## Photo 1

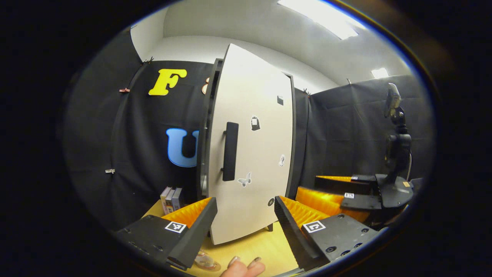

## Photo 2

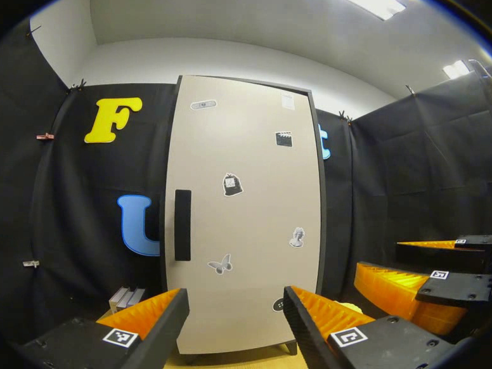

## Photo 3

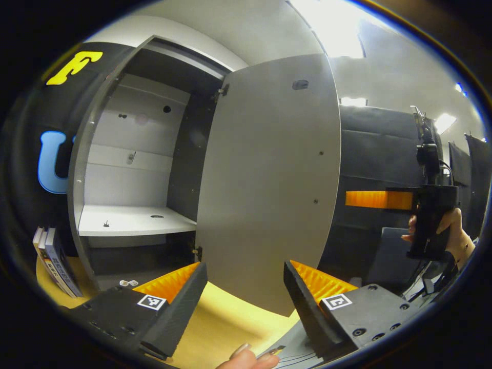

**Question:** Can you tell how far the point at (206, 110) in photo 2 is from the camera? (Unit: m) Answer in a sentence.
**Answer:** As far as I can tell, the point at (206, 110) in photo 2 is 0.471 m from the camera.

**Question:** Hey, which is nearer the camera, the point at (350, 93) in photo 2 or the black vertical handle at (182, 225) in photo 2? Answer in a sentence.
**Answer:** Of the two, the point at (350, 93) in photo 2 and the black vertical handle at (182, 225) in photo 2, the one nearest the camera is the black vertical handle at (182, 225) in photo 2.

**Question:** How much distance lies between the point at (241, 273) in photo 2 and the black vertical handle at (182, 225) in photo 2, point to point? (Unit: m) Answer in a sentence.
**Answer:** The Euclidean distance from the point at (241, 273) in photo 2 to the black vertical handle at (182, 225) in photo 2 measures 0.180 m.

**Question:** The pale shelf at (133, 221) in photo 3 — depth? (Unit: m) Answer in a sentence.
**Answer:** The pale shelf at (133, 221) in photo 3 sits 0.376 m from the camera.

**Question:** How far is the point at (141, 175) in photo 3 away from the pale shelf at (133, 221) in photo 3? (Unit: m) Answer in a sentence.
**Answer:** The point at (141, 175) in photo 3 and the pale shelf at (133, 221) in photo 3 are 0.256 m apart.

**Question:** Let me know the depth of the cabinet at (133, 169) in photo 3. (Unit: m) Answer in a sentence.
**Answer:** In camera coordinates, the cabinet at (133, 169) in photo 3 has a depth of 0.525 m.

